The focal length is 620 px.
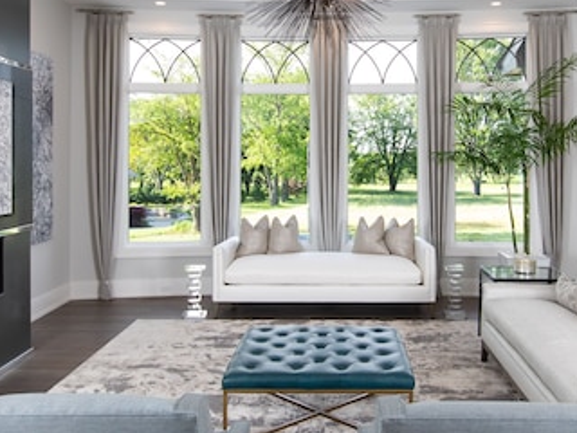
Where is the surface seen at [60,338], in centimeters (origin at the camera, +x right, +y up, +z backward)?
(-182, -96, -532)

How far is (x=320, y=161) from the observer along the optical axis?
6.64 metres

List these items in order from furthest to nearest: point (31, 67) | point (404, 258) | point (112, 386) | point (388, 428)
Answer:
1. point (404, 258)
2. point (31, 67)
3. point (112, 386)
4. point (388, 428)

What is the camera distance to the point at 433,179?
21.3 feet

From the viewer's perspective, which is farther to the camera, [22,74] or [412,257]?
[412,257]

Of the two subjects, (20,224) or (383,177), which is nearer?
(20,224)

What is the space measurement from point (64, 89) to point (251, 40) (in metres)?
2.00

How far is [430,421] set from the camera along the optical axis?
1.60 meters

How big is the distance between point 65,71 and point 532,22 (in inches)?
191

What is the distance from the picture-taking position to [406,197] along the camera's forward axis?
22.7 ft

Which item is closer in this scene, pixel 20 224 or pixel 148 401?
pixel 148 401

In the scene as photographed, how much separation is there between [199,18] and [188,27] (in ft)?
0.54

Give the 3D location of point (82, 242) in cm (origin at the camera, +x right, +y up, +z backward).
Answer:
(-213, -25, -676)

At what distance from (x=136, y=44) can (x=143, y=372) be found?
3.85m

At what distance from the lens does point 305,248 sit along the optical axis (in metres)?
6.72

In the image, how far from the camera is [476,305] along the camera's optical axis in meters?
6.17

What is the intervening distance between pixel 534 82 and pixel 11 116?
4.85 m

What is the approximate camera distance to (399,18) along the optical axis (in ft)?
21.3

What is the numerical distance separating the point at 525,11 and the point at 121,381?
205 inches

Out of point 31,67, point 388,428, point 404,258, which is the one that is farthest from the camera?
point 404,258

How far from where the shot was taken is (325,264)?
5.92 m

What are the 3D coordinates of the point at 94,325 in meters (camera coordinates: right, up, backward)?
(-1.65, -0.92, -5.67)

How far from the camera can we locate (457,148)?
646 cm
